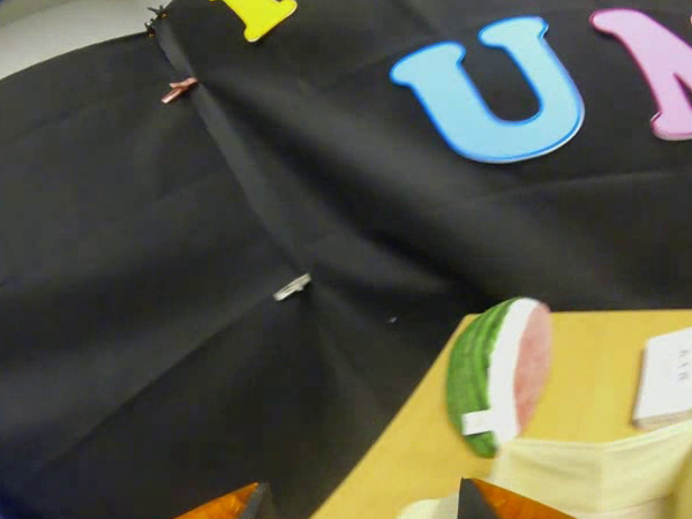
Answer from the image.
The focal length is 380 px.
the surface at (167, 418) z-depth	68 cm
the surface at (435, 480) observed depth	45 cm
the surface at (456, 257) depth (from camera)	83 cm
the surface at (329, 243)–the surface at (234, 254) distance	24 cm
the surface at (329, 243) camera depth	98 cm
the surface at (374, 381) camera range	104 cm
